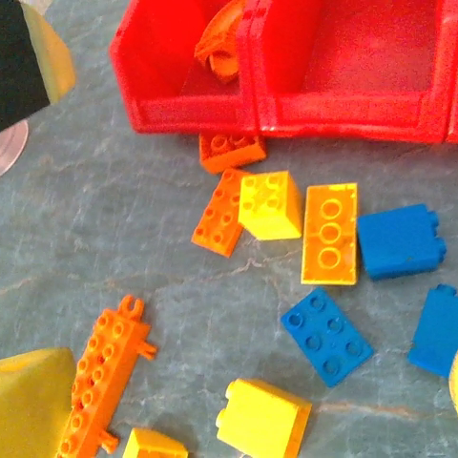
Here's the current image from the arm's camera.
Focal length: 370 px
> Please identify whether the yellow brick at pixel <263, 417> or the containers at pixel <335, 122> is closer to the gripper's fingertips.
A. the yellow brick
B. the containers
A
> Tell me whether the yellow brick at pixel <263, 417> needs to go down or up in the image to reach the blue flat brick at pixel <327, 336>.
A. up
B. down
A
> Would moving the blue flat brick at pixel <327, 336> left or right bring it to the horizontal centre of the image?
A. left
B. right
A
